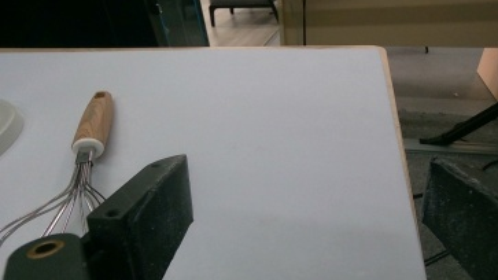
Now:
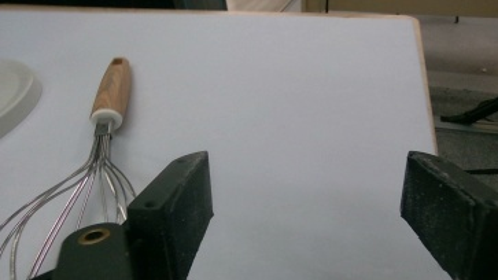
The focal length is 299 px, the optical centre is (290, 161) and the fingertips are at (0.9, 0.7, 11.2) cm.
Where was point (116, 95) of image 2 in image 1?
[98, 126]
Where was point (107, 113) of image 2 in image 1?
[89, 142]
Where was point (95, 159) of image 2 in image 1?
[76, 185]
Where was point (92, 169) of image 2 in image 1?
[73, 194]
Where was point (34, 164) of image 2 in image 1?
[13, 192]
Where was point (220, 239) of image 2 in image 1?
[199, 254]
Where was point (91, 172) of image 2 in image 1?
[71, 196]
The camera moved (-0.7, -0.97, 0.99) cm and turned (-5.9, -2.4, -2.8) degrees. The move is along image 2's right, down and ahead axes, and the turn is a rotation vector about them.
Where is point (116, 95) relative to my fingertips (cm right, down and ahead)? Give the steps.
In image 1: (98, 126)
Lens distortion: small
With the camera's turn undone = (98, 126) rotated by (5.9, 2.4, 2.8) degrees = (114, 87)
Shift in y = 87 − 95 = -8 px, too small to triangulate
Depth ≈ 22.7 cm
Right of the camera = (x − centre x) × depth / focal length = (116 − 290) × 22.7 / 299 = -13.2 cm
Down from the camera = (y − centre y) × depth / focal length = (95 − 161) × 22.7 / 299 = -5.0 cm
From the fingertips = (right, down, depth) − fingertips = (-13.2, -5.0, 22.7) − (0.9, 0.7, 11.2) = (-14.1, -5.7, 11.5) cm
Would closing now pinch that exact spot? no
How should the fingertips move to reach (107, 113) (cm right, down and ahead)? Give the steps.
In image 1: (89, 142)
Lens distortion: small
With the camera's turn undone = (89, 142) rotated by (5.9, 2.4, 2.8) degrees = (106, 102)
Shift in y = 102 − 113 = -11 px
Pixels from centre = 102 − 161 = -59 px
Depth = (focal length × move down − pixels from centre × move ahead) / shift = (299 × (-0.97) − (-59) × 0.99) / (-11) = (-290.03 − (-58.41)) / (-11) = -231.62 / (-11) = 21.1 cm
Right of the camera = (x − centre x) × depth / focal length = (107 − 290) × 21.1 / 299 = -12.9 cm
Down from the camera = (y − centre y) × depth / focal length = (113 − 161) × 21.1 / 299 = -3.4 cm
From the fingertips = (right, down, depth) − fingertips = (-12.9, -3.4, 21.1) − (0.9, 0.7, 11.2) = (-13.8, -4.1, 9.9) cm
Would closing now pinch that exact spot? no
